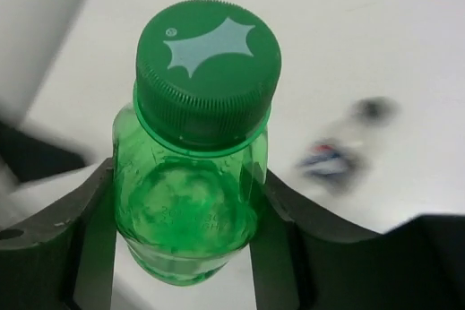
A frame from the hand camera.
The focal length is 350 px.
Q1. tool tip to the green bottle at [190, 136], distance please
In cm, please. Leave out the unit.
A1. 6.2

